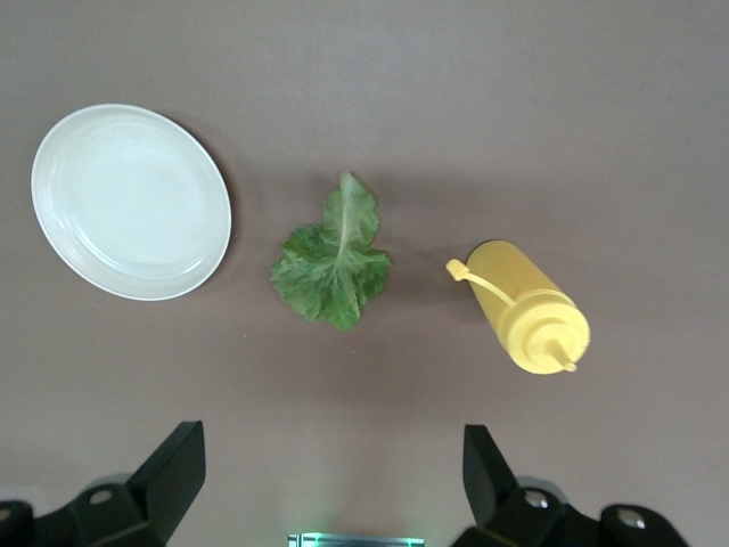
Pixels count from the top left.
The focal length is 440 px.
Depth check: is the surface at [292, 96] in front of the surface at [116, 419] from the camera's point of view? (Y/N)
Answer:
Y.
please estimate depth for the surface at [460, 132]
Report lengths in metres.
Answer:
0.434 m.
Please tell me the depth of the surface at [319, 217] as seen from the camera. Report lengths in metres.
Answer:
0.468 m.
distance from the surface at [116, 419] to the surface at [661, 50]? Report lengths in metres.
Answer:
0.732 m.
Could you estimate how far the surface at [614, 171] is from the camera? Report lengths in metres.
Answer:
0.446 m.
